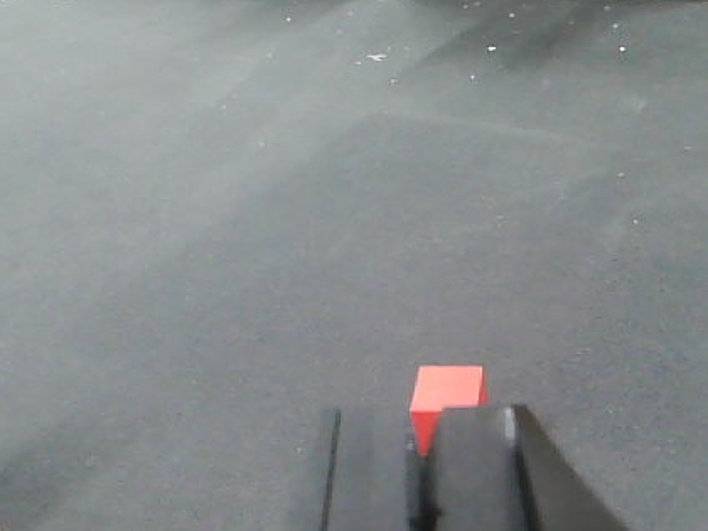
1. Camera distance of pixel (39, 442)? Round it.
roughly 0.51 metres
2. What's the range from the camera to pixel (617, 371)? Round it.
roughly 0.47 metres
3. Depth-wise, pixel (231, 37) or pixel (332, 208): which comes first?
pixel (332, 208)
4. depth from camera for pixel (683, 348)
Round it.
roughly 0.48 metres
